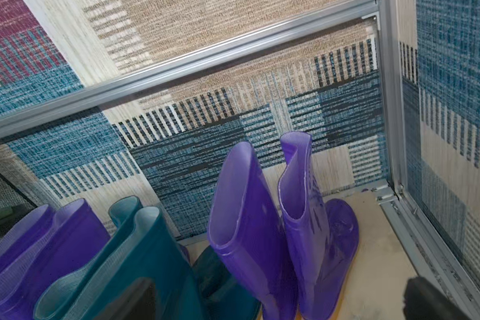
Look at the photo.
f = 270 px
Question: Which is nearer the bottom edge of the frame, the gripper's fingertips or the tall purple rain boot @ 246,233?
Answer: the gripper's fingertips

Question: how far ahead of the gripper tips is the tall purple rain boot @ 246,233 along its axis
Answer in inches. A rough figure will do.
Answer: 6

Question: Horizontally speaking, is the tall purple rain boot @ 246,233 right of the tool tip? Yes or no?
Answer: no

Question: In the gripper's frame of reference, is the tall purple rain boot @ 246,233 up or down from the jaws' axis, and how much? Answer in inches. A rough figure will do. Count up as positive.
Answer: -5

